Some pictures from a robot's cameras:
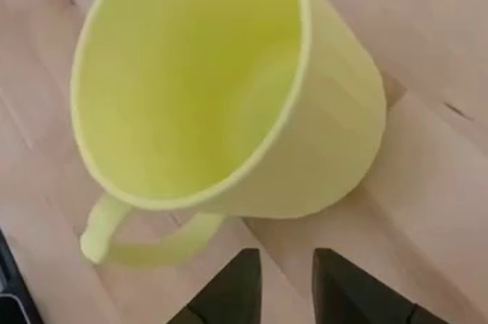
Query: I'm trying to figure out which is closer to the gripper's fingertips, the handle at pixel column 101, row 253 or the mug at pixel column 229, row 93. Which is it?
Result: handle
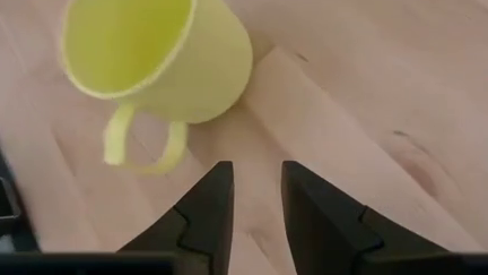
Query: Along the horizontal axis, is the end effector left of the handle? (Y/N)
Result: N
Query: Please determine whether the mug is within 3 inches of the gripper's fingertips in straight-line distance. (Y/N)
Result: N
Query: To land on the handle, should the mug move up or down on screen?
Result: down
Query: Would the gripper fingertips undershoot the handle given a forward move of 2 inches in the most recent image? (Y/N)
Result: Y
